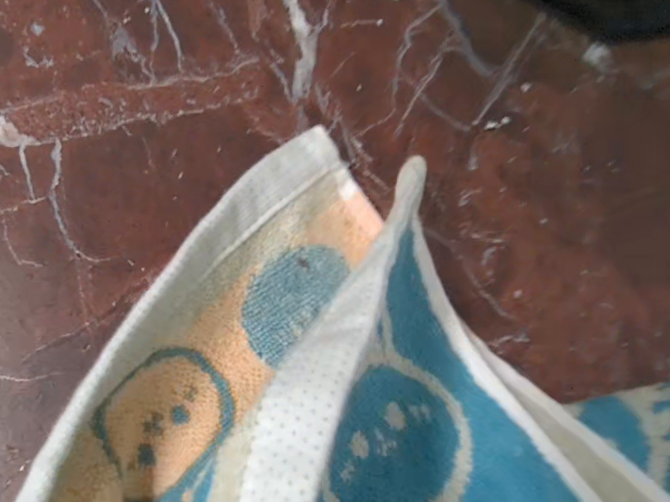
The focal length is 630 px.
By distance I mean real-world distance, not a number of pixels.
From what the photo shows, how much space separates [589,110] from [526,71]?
0.088 feet

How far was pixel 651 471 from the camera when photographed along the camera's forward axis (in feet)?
0.619

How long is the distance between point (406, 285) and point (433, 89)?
0.262 ft

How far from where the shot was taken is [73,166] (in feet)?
0.691

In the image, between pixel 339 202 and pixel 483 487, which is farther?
pixel 339 202

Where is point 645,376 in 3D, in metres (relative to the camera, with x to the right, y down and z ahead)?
(0.103, 0.041, 0.225)

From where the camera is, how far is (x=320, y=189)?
8.55 inches

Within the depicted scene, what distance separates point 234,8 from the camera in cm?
24.0

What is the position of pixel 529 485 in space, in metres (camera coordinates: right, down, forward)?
(0.052, 0.060, 0.175)

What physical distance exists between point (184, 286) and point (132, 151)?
2.04 inches

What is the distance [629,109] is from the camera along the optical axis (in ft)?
0.841

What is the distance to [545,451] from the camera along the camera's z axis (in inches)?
7.04

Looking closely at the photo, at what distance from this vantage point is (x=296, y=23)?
0.242 meters

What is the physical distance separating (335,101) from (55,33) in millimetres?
101

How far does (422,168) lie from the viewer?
0.763 ft

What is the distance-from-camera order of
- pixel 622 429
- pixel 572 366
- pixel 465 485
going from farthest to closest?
pixel 572 366
pixel 622 429
pixel 465 485

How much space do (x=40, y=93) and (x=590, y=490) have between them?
0.208 metres

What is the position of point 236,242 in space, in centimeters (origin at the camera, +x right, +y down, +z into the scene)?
(-3.3, -0.2, 20.5)

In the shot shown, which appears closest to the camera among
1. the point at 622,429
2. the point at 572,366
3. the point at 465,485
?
the point at 465,485

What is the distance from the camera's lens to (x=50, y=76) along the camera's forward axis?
0.219 metres

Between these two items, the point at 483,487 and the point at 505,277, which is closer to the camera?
the point at 483,487

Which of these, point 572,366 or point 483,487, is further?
point 572,366

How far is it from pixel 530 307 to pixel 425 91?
82 millimetres
